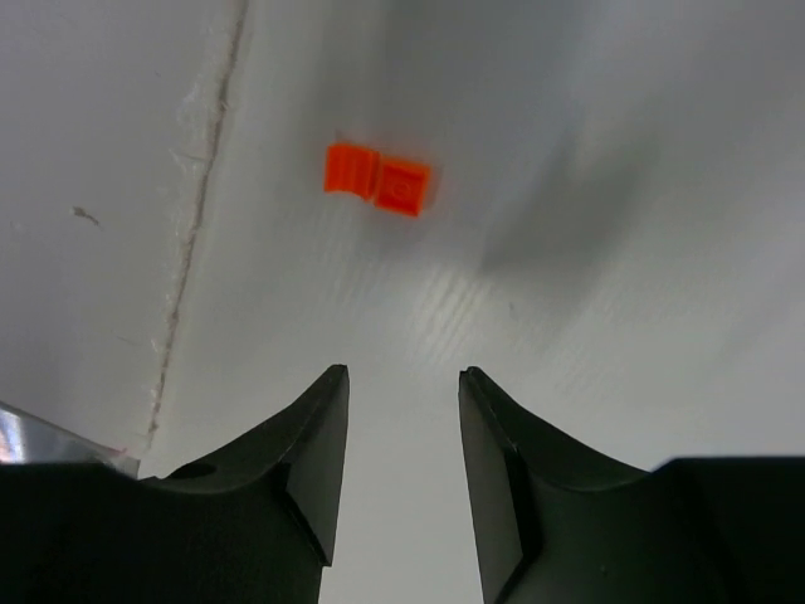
### width of the orange lego located at (x=350, y=173)?
1.7 centimetres

### How much distance separates the camera from the orange lego located at (x=350, y=173)?
16.6 centimetres

